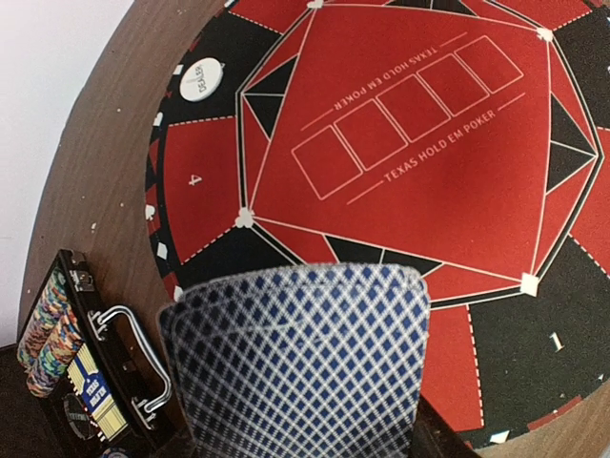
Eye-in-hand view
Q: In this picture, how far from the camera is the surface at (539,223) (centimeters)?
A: 17.5 cm
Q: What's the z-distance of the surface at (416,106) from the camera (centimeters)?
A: 20.7 cm
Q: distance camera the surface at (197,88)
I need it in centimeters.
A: 26.5 cm
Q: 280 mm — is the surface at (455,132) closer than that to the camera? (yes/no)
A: Yes
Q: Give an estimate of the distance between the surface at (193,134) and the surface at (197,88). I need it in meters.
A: 0.048 m
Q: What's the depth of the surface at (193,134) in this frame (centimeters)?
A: 26.2 cm
